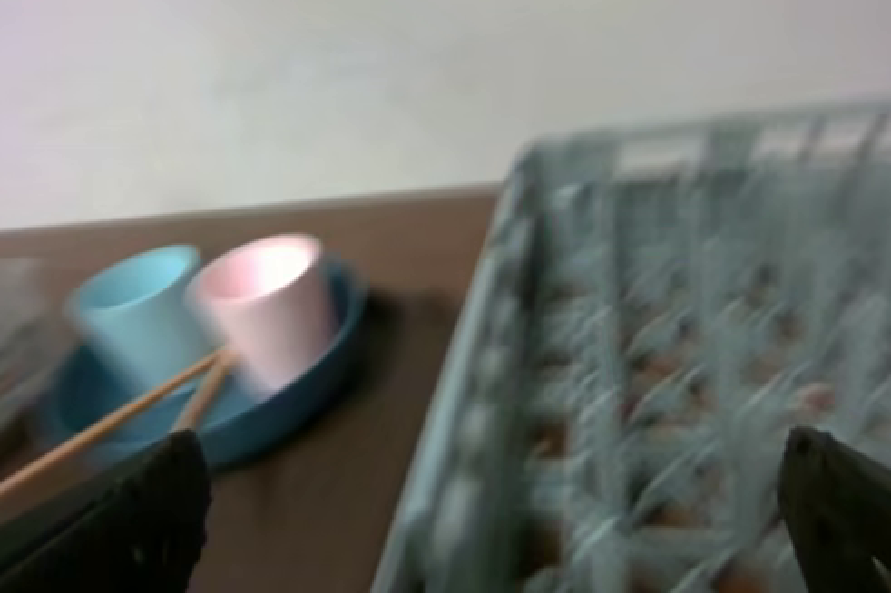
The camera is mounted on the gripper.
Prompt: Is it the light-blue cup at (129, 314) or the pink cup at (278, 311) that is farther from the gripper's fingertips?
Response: the light-blue cup

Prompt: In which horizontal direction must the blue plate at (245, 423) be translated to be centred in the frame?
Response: right

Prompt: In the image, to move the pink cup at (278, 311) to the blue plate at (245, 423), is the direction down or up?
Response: down

